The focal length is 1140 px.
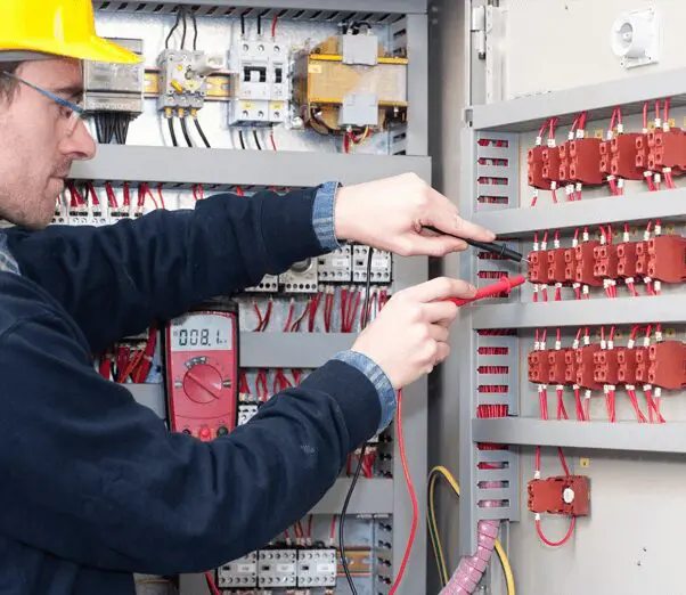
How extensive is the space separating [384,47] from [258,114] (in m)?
0.34

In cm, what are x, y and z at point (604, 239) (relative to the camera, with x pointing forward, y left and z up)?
(193, -44, 10)

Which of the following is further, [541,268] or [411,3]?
[411,3]

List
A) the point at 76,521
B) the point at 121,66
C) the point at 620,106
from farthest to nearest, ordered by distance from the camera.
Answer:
1. the point at 121,66
2. the point at 620,106
3. the point at 76,521

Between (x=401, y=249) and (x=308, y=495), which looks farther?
(x=401, y=249)

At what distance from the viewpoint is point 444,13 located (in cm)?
249

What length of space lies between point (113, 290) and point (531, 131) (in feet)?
2.72

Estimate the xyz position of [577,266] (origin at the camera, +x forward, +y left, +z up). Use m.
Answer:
(1.94, -0.40, 0.05)

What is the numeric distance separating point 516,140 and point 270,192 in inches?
18.9

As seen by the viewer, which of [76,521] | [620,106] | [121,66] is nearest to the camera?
[76,521]

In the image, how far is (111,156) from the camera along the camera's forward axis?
2.22m

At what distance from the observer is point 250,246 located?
2070 millimetres

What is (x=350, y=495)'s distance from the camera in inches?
88.4

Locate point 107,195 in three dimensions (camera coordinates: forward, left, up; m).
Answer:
(2.37, 0.49, 0.21)

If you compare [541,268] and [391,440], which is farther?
[391,440]

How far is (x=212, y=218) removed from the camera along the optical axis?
2.08m

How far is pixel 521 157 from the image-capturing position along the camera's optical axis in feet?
7.12

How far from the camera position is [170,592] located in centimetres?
227

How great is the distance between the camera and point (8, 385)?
1408mm

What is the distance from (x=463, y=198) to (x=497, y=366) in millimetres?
323

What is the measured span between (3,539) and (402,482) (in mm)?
1024

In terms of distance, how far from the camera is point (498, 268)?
84.4 inches

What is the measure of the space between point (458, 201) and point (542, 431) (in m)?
0.61
